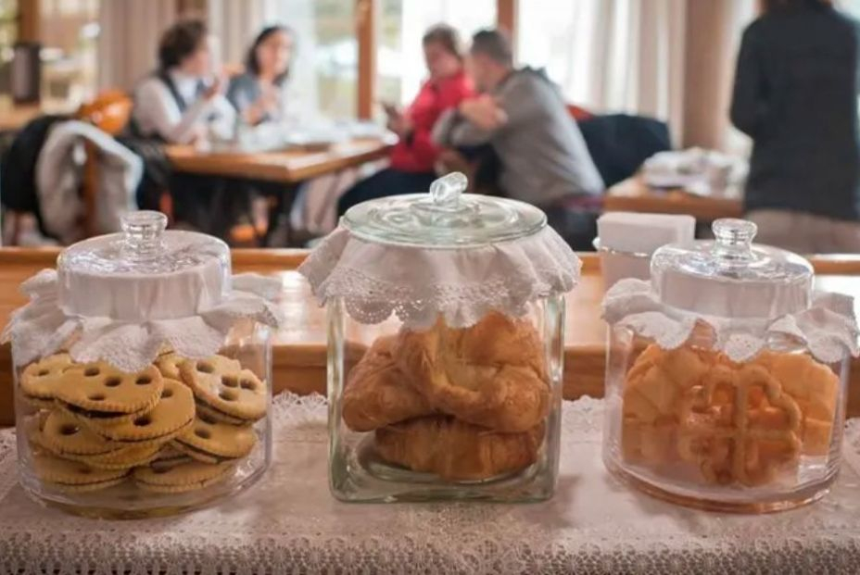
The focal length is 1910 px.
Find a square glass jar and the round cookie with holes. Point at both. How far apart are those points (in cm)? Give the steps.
Square glass jar: at (444, 348), depth ≈ 167.0 cm
Round cookie with holes: at (108, 390), depth ≈ 165.9 cm
Gap across the image ≈ 29.4 cm
Depth gap = 167.0 - 165.9 = 1.1 cm
Total distance = sqrt(gap across the image^2 + depth gap^2) = sqrt(29.4^2 + 1.1^2) = 29.4 cm
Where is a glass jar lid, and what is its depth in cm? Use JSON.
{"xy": [443, 218], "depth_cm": 168.0}
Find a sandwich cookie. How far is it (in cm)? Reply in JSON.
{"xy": [154, 418], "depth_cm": 165.5}
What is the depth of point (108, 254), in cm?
170.2
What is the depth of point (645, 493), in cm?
174.9
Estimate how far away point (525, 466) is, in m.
1.735
